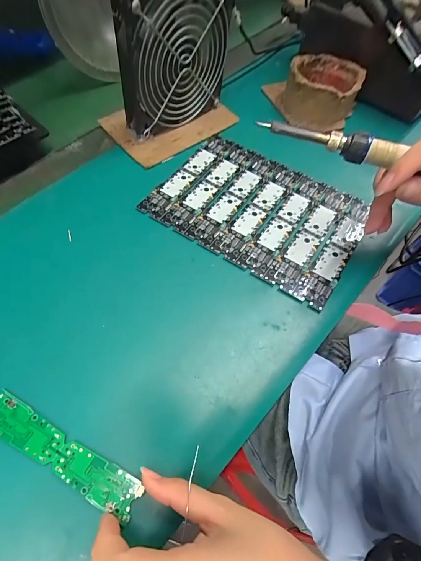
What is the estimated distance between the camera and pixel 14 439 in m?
0.186

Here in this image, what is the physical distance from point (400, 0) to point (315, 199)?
0.284m

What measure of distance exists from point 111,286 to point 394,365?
0.855ft

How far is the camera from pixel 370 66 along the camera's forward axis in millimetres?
403

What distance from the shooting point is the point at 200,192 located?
334mm

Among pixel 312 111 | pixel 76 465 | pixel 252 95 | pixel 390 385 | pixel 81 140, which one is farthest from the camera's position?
pixel 252 95

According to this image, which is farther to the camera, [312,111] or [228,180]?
[312,111]

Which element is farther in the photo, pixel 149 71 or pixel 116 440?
pixel 149 71

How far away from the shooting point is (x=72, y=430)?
197mm

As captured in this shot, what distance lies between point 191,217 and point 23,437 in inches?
9.26

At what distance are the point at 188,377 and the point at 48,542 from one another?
142 millimetres

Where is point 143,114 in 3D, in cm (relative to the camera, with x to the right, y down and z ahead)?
(-7.4, -17.4, 35.1)

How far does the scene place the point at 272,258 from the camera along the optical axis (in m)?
0.292

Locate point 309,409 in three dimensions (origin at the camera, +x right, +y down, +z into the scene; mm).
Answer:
(124, 165, 373)

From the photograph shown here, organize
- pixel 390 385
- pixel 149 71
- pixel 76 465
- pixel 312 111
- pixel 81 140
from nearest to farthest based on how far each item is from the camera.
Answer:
pixel 76 465
pixel 390 385
pixel 149 71
pixel 81 140
pixel 312 111

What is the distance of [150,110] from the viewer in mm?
348

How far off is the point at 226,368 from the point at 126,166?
241 mm

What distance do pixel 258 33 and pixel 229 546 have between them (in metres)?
0.647

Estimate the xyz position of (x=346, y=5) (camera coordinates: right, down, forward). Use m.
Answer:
(0.156, -0.313, 0.417)

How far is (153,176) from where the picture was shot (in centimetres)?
34.4

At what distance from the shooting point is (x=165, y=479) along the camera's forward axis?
0.573 ft

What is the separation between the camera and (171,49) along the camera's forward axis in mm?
317
